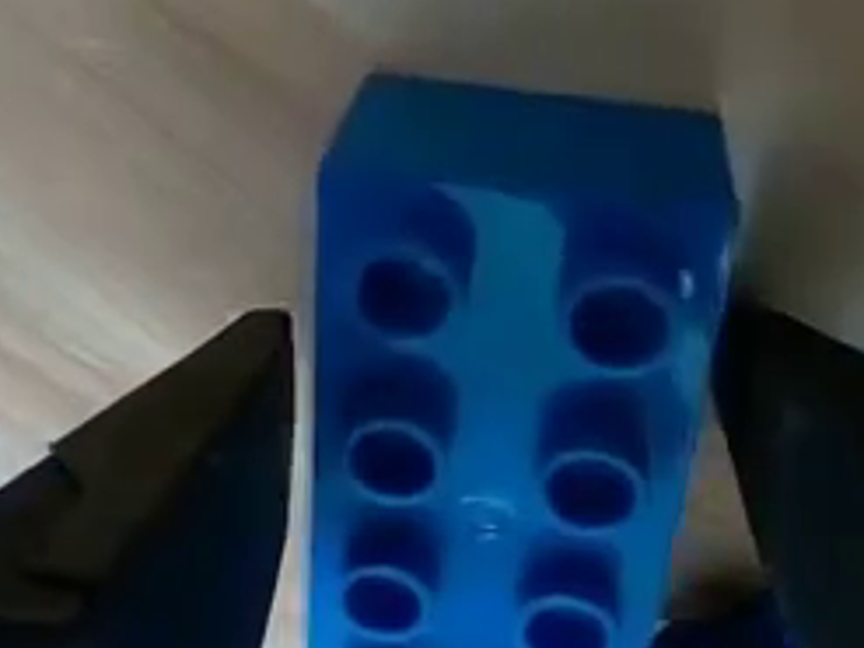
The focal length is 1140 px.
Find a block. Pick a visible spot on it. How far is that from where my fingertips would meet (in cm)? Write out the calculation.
Where the fingertips would meet: pixel (507, 366), depth: about 11.0 cm
Block: pixel (526, 215), depth: about 8.5 cm
Ahead = object depth - fingertip depth = 8.5 - 11.0 = -2.5 cm
Right of the fingertips: about -0.1 cm
Down from the fingertips: about -1.6 cm
Total distance = sqrt(ahead^2 + right^2 + down^2) = sqrt((-2.5)^2 + (-0.1)^2 + (-1.6)^2) = 3.0 cm
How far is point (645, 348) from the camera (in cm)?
8.6
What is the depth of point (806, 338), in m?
0.097
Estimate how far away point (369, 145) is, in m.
0.088
